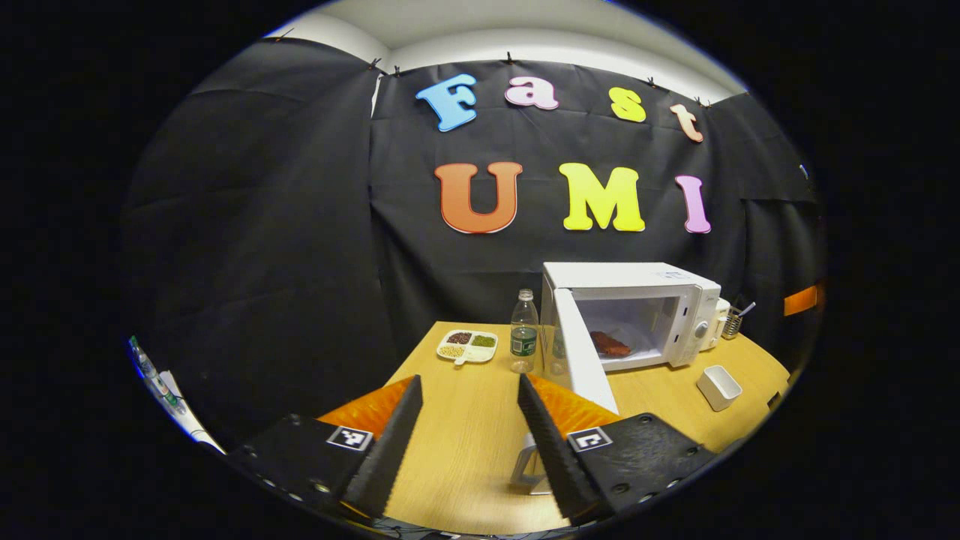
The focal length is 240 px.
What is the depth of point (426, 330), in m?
0.90
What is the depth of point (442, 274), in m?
0.85
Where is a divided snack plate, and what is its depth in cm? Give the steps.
Position in the image: (458, 349)
Edge pixels: (437, 347), (496, 347)
Span in pixels = 496 - 437 = 59 px
Physical span: about 15.8 cm
Distance = focal length * physical span / span in pixels = 240 * 15.8 / 59 = 64.3 cm
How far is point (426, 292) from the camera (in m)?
0.88
